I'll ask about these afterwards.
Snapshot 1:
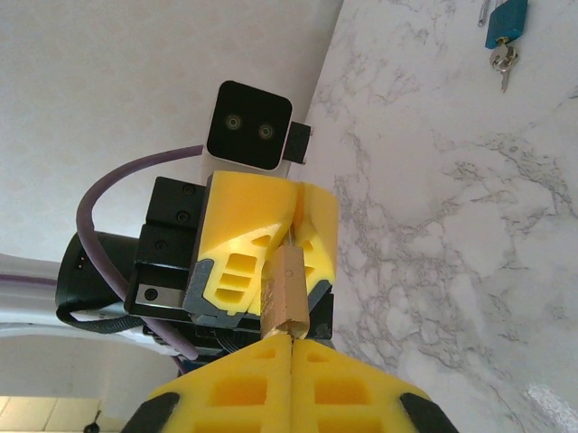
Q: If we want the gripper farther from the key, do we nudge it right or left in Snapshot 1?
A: left
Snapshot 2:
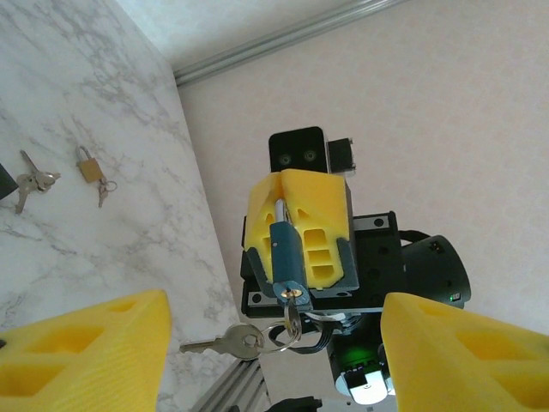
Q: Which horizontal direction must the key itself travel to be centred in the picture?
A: right
